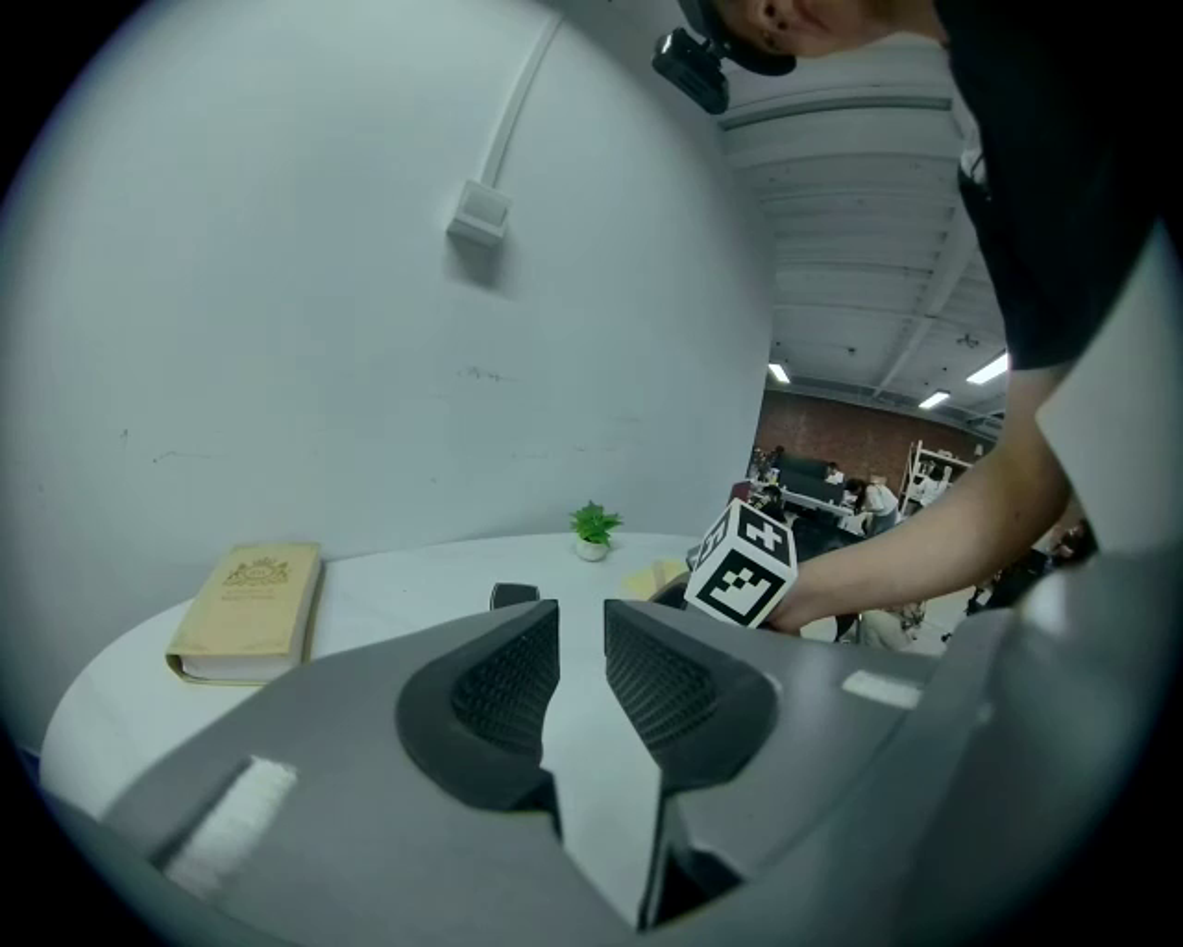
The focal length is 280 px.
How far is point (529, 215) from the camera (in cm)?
41.7
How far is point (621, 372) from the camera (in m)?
0.702
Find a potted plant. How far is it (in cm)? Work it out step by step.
Location: (594, 528)
Endpoints: (579, 554), (602, 508)
Size in the image = √((602 - 579)² + (554 - 508)²) = 51 px
Real size ≈ 9.9 cm
Depth = focal length · real size / size in the image = 280 · 9.9 / 51 = 54.4 cm
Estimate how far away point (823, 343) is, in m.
3.043
